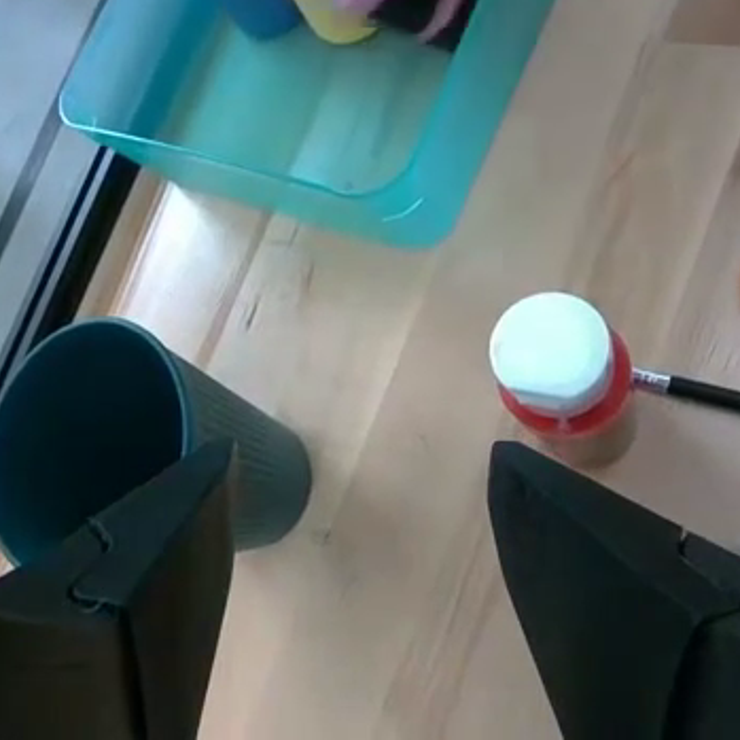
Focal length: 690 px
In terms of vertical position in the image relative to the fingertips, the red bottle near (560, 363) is further up.
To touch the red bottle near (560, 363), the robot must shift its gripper 0.048 m right, 0.003 m up and 0.049 m forward.
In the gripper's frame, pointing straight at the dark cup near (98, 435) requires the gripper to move down.
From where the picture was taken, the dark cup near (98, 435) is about 0.246 m away.
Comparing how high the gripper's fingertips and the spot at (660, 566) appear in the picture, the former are higher.
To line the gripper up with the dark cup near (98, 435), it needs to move 0.084 m left.
